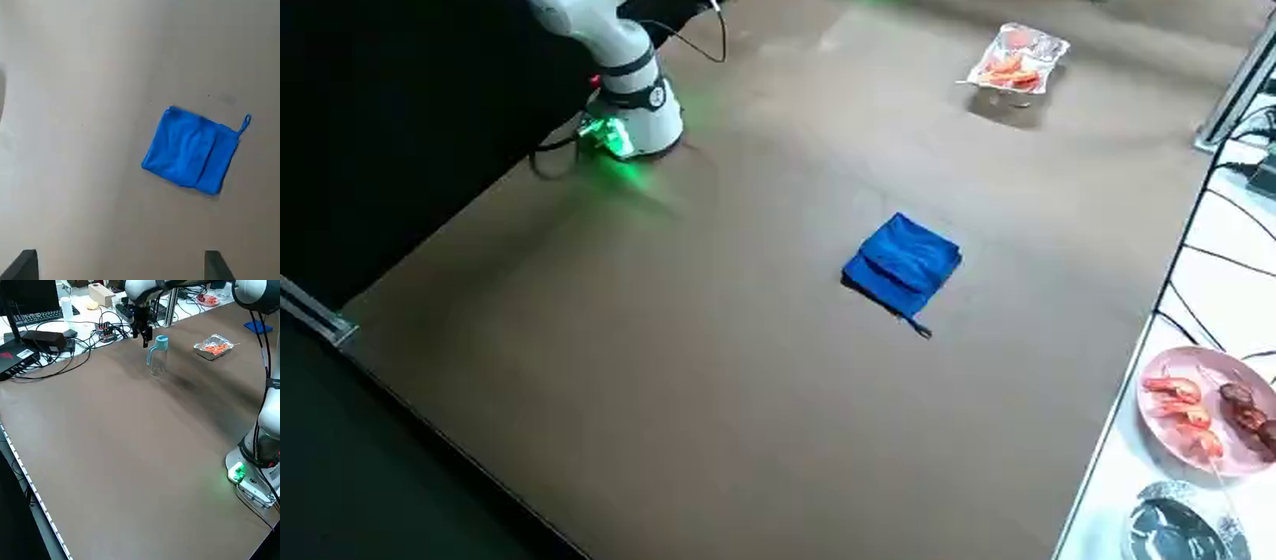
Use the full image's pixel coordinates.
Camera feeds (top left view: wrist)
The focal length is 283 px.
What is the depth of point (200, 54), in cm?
58.9
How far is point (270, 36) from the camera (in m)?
0.581
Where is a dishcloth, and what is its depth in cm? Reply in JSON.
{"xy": [194, 151], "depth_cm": 59.5}
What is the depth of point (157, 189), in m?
0.615
